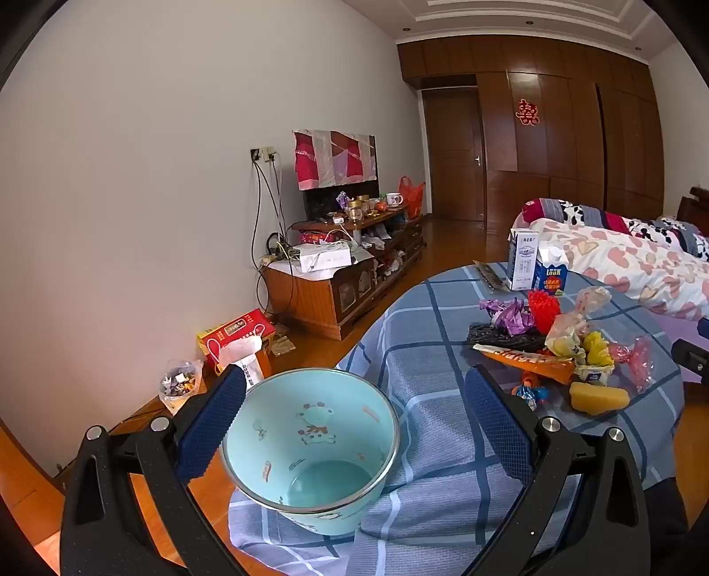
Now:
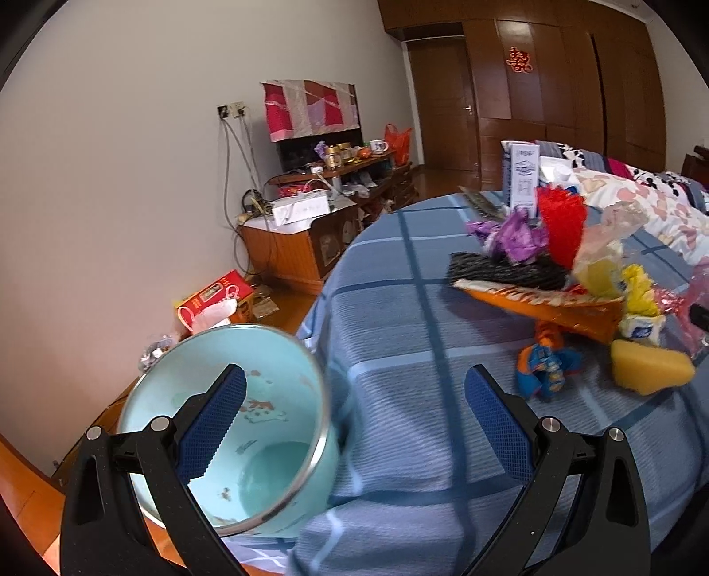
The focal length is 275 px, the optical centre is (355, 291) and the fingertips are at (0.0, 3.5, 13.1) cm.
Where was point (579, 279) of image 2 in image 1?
[548, 347]
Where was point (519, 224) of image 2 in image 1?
[516, 311]
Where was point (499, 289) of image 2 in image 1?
[500, 352]
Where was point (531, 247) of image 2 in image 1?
[522, 327]
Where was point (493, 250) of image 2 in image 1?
[498, 324]
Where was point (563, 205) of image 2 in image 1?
[543, 305]
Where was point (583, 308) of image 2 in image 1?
[551, 364]
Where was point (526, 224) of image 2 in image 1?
[520, 312]
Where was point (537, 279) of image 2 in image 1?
[525, 344]
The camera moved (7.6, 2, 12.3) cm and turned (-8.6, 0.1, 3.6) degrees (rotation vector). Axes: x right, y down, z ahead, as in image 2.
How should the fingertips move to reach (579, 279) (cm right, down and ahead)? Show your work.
In image 1: (548, 347)
Lens distortion: too large to triangulate
Depth by eye ≈ 13.6 cm
Right of the camera ≈ 14.9 cm
Down from the camera ≈ -0.8 cm
Offset = (right, down, depth) - fingertips = (14.9, -0.8, 13.6) - (0.0, 3.5, 13.1) = (14.9, -4.3, 0.5) cm
Would closing now pinch that exact spot? no
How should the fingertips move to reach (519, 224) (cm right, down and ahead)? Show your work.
In image 1: (516, 311)
Lens distortion: too large to triangulate
Depth by eye ≈ 18.9 cm
Right of the camera ≈ 13.3 cm
Down from the camera ≈ -5.4 cm
Offset = (right, down, depth) - fingertips = (13.3, -5.4, 18.9) - (0.0, 3.5, 13.1) = (13.3, -8.9, 5.8) cm
Would closing now pinch that exact spot? no
